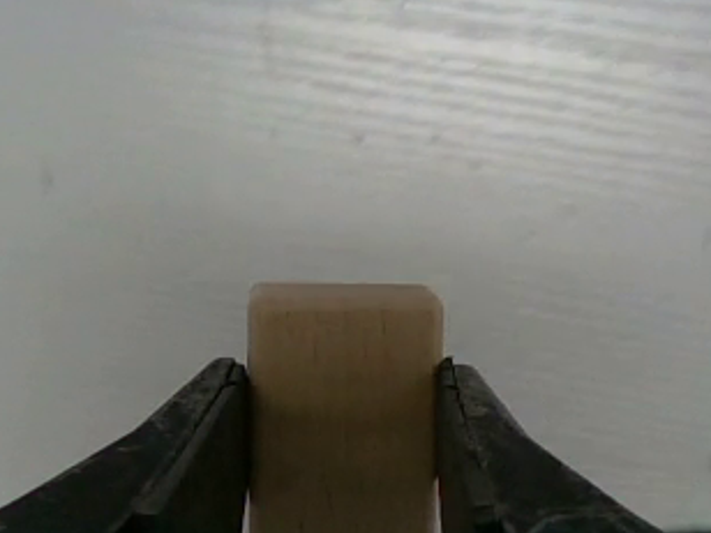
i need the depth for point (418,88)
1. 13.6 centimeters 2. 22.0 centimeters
2
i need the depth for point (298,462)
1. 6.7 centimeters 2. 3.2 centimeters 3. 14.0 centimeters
3
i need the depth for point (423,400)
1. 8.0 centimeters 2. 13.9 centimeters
2
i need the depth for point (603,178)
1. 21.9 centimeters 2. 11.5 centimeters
1
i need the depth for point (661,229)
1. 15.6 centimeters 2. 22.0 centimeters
2
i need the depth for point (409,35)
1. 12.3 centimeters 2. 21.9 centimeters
2
